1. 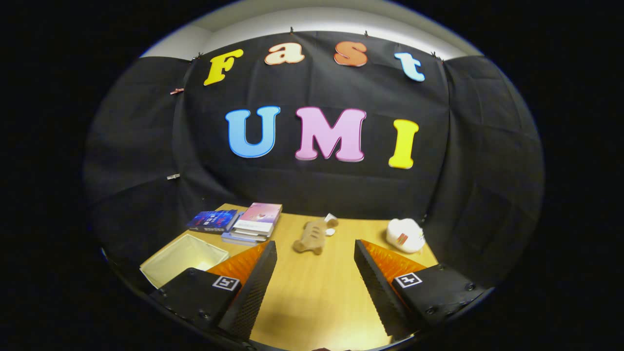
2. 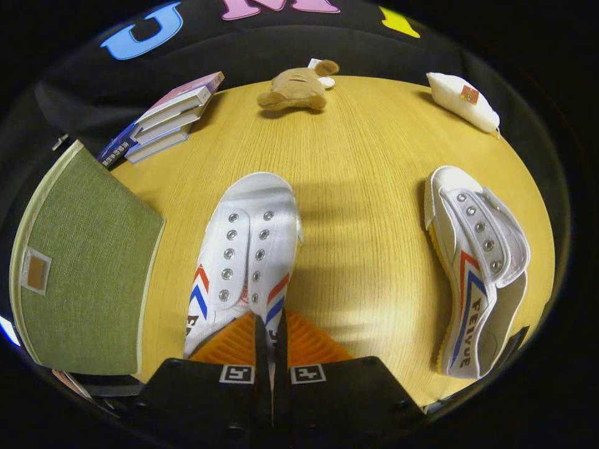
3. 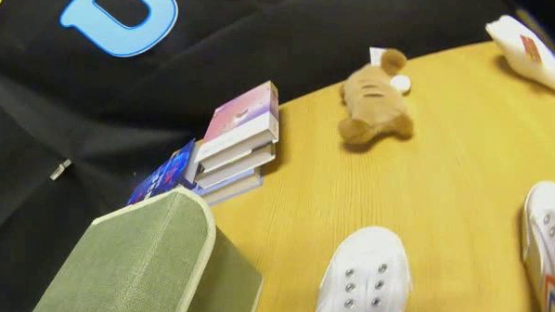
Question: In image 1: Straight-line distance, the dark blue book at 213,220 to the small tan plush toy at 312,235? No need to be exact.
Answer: The distance separating the dark blue book at 213,220 and the small tan plush toy at 312,235 is roughly 471 millimeters.

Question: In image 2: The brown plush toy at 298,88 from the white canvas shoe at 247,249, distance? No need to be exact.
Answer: The Euclidean distance from the brown plush toy at 298,88 to the white canvas shoe at 247,249 measures 319 millimeters.

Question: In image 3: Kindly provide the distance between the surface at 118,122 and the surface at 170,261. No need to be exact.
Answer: The surface at 118,122 and the surface at 170,261 are 832 millimeters apart.

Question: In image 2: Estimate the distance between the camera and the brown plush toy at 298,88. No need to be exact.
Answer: From where the picture was taken, the brown plush toy at 298,88 is about 277 millimeters away.

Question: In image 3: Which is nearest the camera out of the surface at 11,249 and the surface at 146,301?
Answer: Looking at the surface at 11,249 and the surface at 146,301, what sits nearer the lens is the surface at 146,301.

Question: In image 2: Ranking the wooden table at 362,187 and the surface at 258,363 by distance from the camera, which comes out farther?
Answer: As for the wooden table at 362,187 and the surface at 258,363, the farther away is the wooden table at 362,187.

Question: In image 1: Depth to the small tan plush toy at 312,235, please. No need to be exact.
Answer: The distance from the camera to the small tan plush toy at 312,235 is 574 millimeters.

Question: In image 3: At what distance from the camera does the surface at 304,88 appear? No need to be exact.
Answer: From the lens, the surface at 304,88 is about 799 millimeters away.

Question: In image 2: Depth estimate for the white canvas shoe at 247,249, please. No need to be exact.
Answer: In camera coordinates, the white canvas shoe at 247,249 has a depth of 154 millimeters.

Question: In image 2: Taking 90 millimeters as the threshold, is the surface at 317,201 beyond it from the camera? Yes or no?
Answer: Yes.

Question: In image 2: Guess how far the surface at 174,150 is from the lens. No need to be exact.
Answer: The camera sees the surface at 174,150 at a depth of 331 millimeters.

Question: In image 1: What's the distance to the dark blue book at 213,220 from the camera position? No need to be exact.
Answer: Measured from the camera, the dark blue book at 213,220 is 622 millimeters away.

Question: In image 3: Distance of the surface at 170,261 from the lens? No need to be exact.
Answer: The camera is separated from the surface at 170,261 by 238 millimeters.

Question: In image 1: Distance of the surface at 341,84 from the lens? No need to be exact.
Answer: The surface at 341,84 sits 656 millimeters from the camera.

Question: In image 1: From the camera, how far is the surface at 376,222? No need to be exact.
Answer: The distance between the lens and the surface at 376,222 is 739 millimeters.

